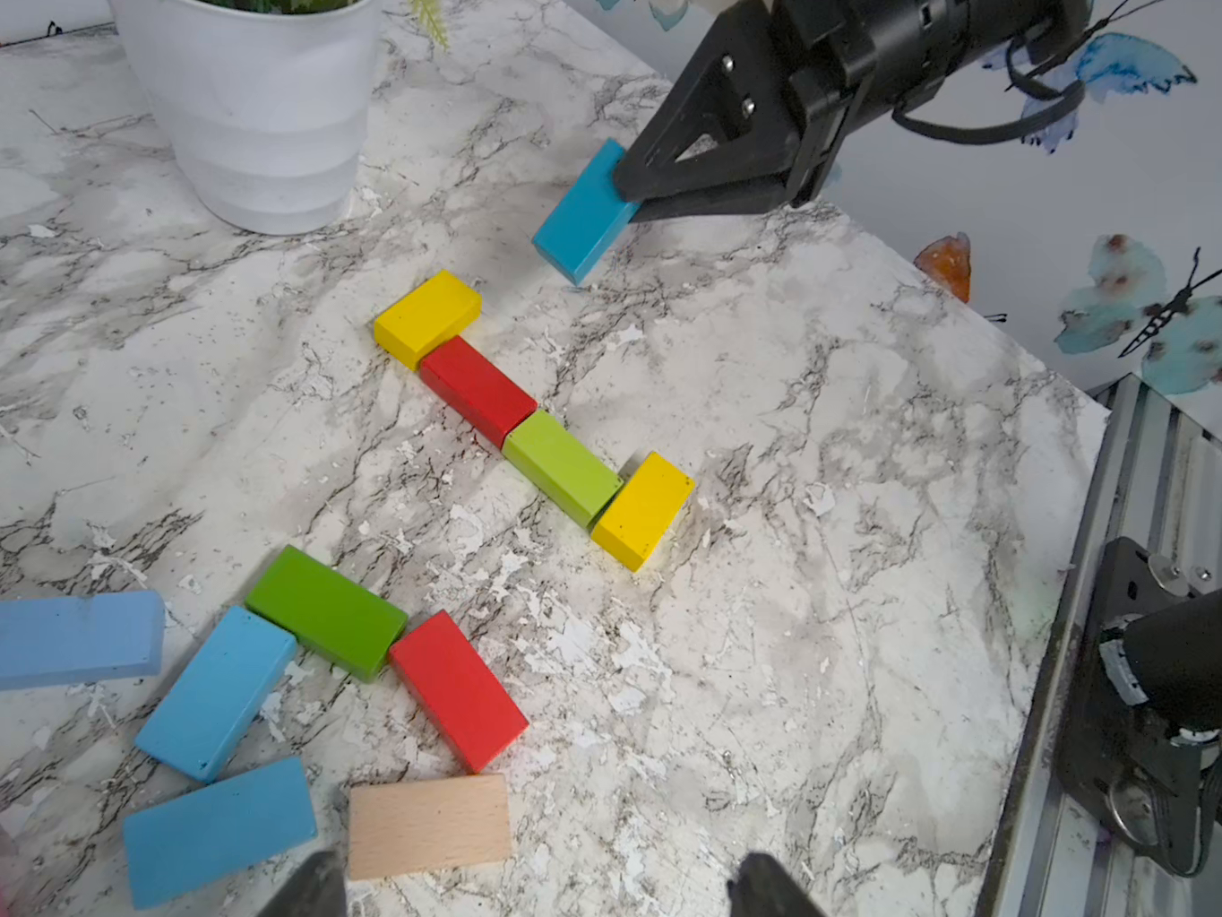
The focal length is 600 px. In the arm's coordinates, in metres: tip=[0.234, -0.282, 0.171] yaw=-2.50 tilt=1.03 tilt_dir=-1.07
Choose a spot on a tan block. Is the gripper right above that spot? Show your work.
Tan block: at (430, 825)
Where the gripper would land: (434, 905)
Gap right in the image: about -0.005 m
Gap up in the image: about 0.024 m
Image right, in the arm's axes = (cos(yaw), sin(yaw)) = (cos(-2.50), sin(-2.50)) = (-0.801, -0.598)
Image up, in the arm's axes = (-sin(yaw), cos(yaw)) = (0.598, -0.801)
Move = gap right * image right + gap up * image up = -0.005 * (-0.801, -0.598) + 0.024 * (0.598, -0.801) = (0.018, -0.016) m
Goal = tip + move = (0.234, -0.282) + (0.018, -0.016) = (0.252, -0.298) m
Length of the move = sqrt(0.018^2 + (-0.016)^2) = 0.024 m
Lined up (within 0.02 m)? 0.024 >= 0.02, so no
